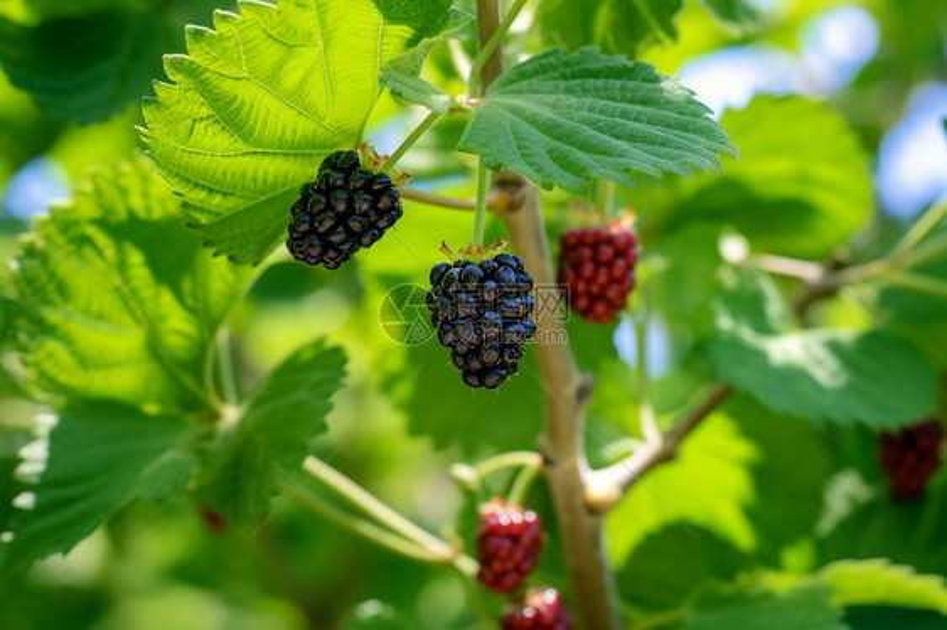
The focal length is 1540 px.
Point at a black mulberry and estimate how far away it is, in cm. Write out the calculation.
Pixel: (482, 315)
Edges: (477, 263), (491, 388)
Apparent size = √((491 − 477)² + (388 − 263)²) = 126 px
Physical size ≈ 2.4 cm
Depth = focal length × physical size ÷ apparent size = 1540 × 2.4 ÷ 126 = 29.3 cm
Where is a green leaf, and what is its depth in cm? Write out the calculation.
Pixel: (592, 122)
Edges: (474, 118), (720, 128)
Apparent size = √((720 − 474)² + (128 − 118)²) = 246 px
Physical size ≈ 4.8 cm
Depth = focal length × physical size ÷ apparent size = 1540 × 4.8 ÷ 246 = 30.0 cm
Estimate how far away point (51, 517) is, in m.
0.352
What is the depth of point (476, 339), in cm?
28.9
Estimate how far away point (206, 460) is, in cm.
36.4
